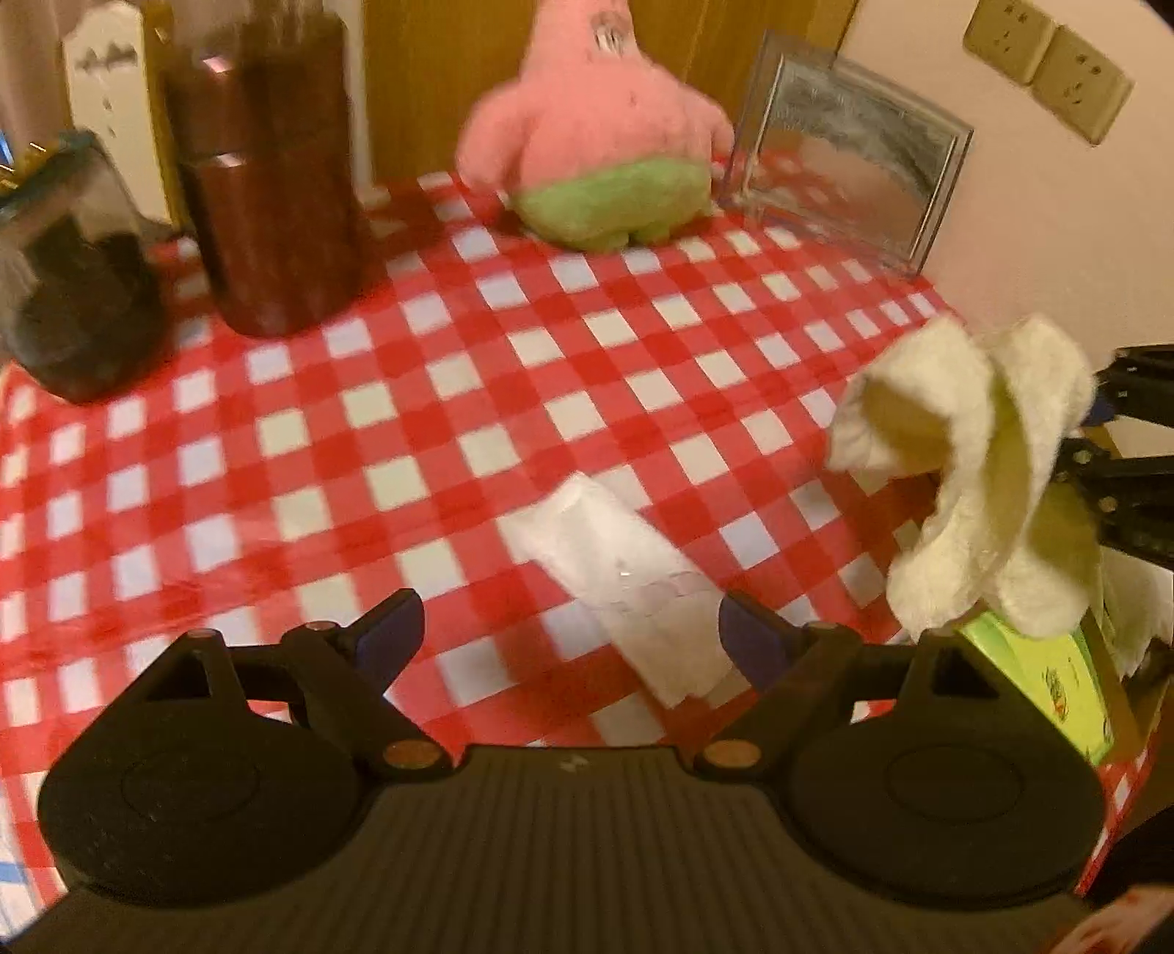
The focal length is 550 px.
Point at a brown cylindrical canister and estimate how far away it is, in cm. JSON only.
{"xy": [272, 190], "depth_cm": 24.0}
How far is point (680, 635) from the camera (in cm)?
23.8
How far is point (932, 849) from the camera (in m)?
0.037
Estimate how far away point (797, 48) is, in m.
0.337
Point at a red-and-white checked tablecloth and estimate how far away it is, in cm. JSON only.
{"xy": [442, 410], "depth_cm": 31.0}
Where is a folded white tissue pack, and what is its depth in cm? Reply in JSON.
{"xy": [623, 580], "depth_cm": 24.8}
